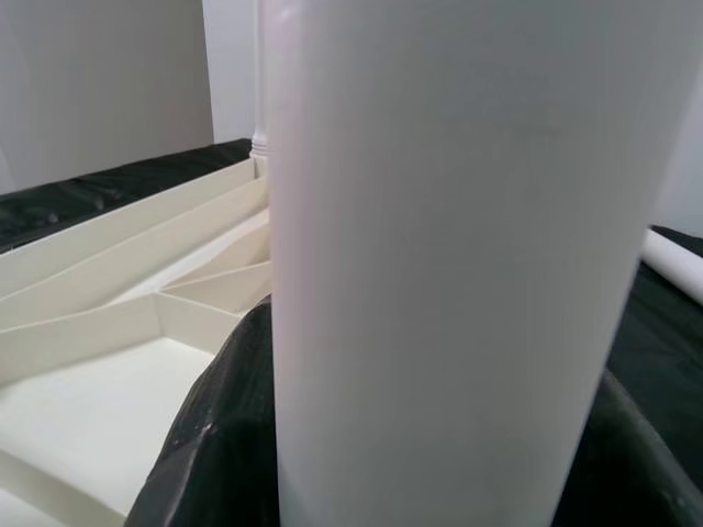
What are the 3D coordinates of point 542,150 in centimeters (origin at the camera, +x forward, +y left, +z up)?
(4.4, -1.9, 1.1)

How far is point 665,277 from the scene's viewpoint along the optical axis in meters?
0.39

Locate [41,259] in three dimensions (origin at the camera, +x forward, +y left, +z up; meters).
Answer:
(0.317, 0.223, -0.002)

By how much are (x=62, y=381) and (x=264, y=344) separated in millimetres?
229

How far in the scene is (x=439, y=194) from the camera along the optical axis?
0.05 m

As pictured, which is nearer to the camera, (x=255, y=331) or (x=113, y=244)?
(x=255, y=331)

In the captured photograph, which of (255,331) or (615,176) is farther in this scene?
(255,331)

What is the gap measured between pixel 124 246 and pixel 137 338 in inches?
3.95

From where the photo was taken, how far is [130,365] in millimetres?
254

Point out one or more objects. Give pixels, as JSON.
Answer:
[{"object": "leg", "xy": [461, 265]}]

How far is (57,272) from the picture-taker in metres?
0.32

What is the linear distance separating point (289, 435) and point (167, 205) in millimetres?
405

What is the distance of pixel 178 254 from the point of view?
0.37 meters

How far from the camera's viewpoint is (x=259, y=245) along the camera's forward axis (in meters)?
0.37

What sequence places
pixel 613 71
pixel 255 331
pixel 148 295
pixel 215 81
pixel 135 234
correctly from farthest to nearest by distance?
pixel 215 81
pixel 135 234
pixel 148 295
pixel 255 331
pixel 613 71

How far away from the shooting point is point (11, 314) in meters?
0.26

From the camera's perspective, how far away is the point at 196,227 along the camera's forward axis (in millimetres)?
402
